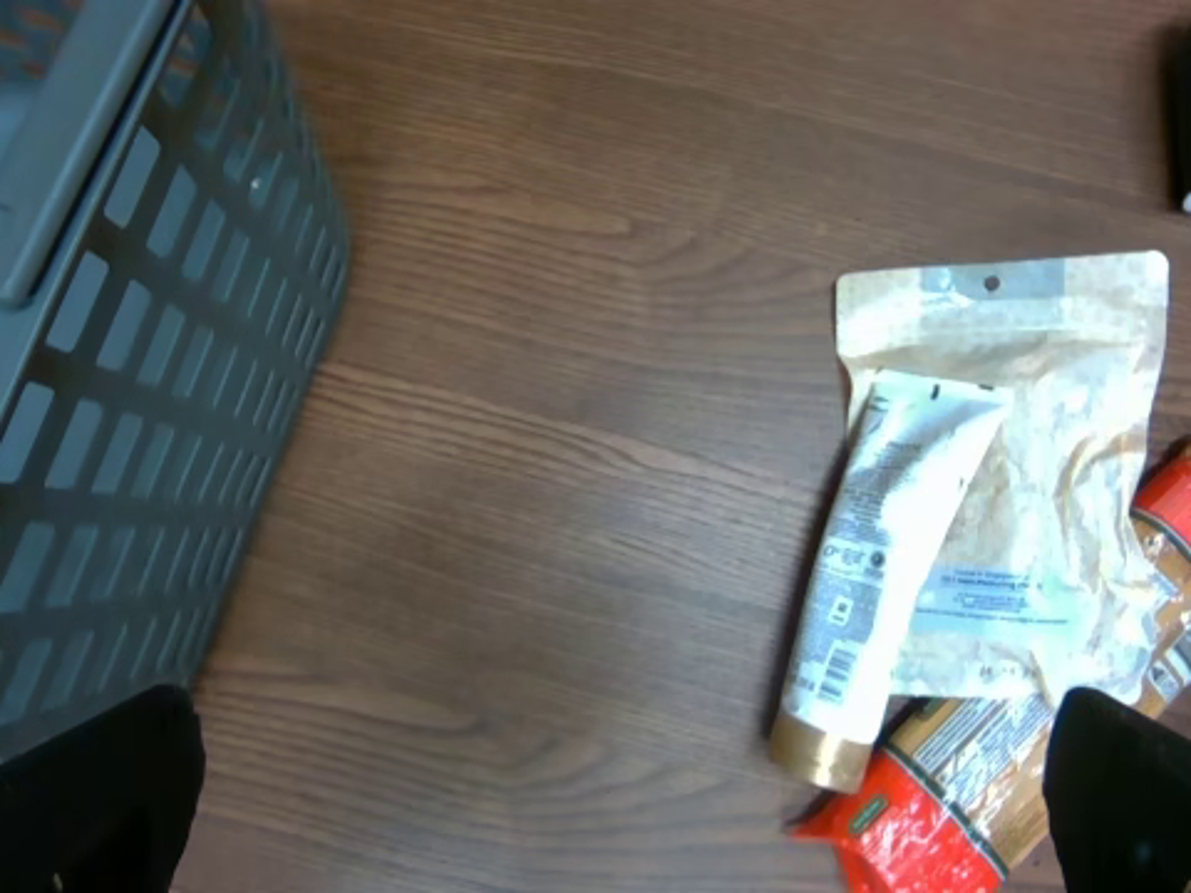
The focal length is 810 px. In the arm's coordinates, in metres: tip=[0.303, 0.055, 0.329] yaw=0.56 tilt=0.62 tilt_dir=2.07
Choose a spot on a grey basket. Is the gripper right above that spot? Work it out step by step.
Grey basket: pixel (83, 222)
Spot straight below the gripper: (582, 613)
Error right in the image ~ -0.120 m
Error up in the image ~ 0.099 m
Image right, in the arm's axes = (cos(yaw), sin(yaw)) = (cos(0.56), sin(0.56)) = (0.847, 0.531)
Image up, in the arm's axes = (-sin(yaw), cos(yaw)) = (-0.531, 0.847)
Move = error right * image right + error up * image up = -0.120 * (0.847, 0.531) + 0.099 * (-0.531, 0.847) = (-0.154, 0.020) m
Goal = tip + move = (0.303, 0.055) + (-0.154, 0.020) = (0.149, 0.075) m
Distance to move = sqrt((-0.154)**2 + 0.020**2) = 0.155 m
Lined up (within 0.02 m)? 0.155 >= 0.02, so no
